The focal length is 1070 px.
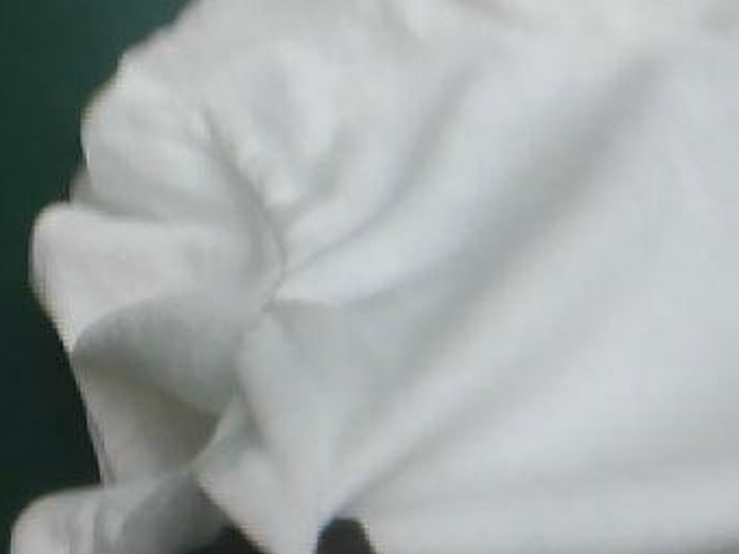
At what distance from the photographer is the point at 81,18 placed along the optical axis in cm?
34.5

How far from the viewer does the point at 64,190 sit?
1.100ft

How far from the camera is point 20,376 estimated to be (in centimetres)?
32.5

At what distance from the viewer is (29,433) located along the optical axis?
0.32 meters

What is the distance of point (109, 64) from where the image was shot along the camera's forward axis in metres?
0.34

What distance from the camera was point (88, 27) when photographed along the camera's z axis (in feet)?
1.13

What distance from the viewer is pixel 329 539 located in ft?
0.35

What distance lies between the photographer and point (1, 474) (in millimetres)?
320
